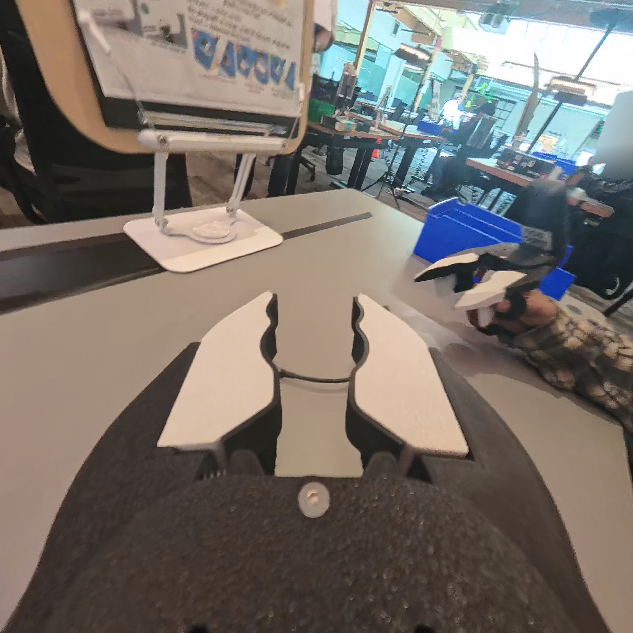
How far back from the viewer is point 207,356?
0.282 ft

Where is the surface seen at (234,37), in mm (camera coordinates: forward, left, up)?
(310, 96, 325)

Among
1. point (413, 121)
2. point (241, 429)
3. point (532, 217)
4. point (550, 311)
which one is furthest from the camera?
point (413, 121)

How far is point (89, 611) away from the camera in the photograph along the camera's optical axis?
3.7cm

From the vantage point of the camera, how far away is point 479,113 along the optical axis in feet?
10.40

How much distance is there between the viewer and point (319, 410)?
273 mm

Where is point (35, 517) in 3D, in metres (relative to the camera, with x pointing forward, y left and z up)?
(0.171, 0.181, -0.130)

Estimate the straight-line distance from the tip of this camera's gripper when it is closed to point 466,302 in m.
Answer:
0.23

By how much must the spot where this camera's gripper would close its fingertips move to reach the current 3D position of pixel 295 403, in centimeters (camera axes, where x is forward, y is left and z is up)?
(12.9, 2.0, -9.9)

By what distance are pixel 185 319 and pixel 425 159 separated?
219.59 inches

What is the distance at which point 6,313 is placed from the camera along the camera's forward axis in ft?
0.89

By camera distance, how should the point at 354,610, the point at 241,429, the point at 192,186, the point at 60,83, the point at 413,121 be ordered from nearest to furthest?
the point at 354,610, the point at 241,429, the point at 60,83, the point at 192,186, the point at 413,121

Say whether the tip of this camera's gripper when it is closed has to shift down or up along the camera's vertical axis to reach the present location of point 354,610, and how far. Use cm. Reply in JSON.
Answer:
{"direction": "down", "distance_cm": 5.2}

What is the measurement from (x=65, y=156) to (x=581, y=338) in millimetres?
1335

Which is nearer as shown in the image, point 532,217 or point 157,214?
point 532,217

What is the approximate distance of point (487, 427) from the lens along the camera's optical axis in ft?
0.22

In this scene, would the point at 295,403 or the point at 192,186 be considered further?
the point at 192,186

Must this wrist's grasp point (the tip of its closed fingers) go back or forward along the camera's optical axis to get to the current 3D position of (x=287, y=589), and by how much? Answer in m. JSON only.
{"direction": "back", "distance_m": 0.104}

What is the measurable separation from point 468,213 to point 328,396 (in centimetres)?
65.0

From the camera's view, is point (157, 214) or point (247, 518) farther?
point (157, 214)

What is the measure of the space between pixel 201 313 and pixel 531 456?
41.1 cm

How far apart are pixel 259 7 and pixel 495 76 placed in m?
6.96

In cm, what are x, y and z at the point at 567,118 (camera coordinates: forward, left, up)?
(414.9, -391.7, 309.8)

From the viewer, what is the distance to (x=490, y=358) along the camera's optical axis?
0.40m

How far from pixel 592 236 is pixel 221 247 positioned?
2079mm

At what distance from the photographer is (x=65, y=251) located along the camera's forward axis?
0.36m

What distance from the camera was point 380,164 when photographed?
4990mm
